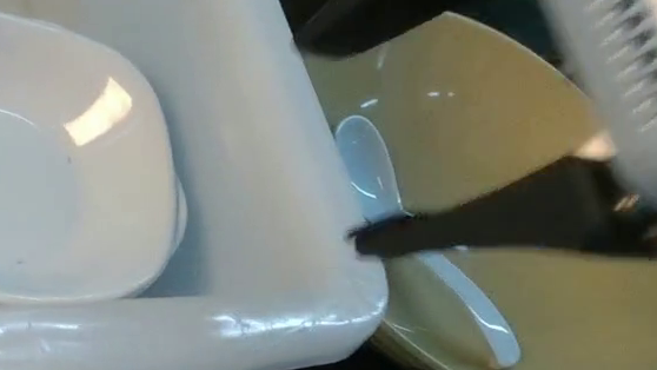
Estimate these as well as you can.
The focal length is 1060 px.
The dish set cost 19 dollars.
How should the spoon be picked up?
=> Grip it gently by the handle and lift it clear of the dish.
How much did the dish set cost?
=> 19 dollars
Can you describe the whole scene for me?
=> A small white dish with rounded corners sits in a larger white tray-like container on the left. To the right, a white spoon rests in a glossy yellowish-tan dish. Dark gripper fingers reach in from the top and right, and one passes in front of the spoon.
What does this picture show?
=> A close-up from a gripper camera shows white dishware on the left and a white spoon in a yellowish-tan dish on the right.
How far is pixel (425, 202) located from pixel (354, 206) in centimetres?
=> 22.8
